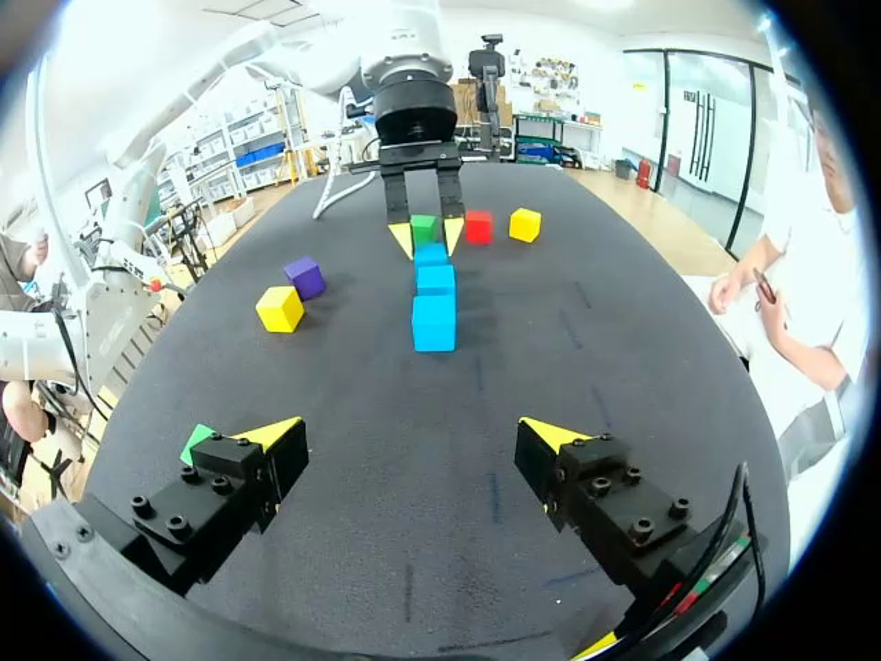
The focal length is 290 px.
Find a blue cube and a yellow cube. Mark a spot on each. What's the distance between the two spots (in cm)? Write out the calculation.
Blue cube: at (432, 310), depth ~ 20.6 cm
Yellow cube: at (280, 309), depth ~ 22.6 cm
Gap across the image ~ 12.7 cm
Depth gap = 22.6 - 20.6 = 2.0 cm
Distance = sqrt(gap across the image**2 + depth gap**2) = sqrt(12.7**2 + 2.0**2) = 12.9 cm
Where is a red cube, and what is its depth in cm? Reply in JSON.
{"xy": [478, 221], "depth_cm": 31.8}
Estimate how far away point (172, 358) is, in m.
0.228
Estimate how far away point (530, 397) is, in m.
0.180
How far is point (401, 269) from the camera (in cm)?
30.4
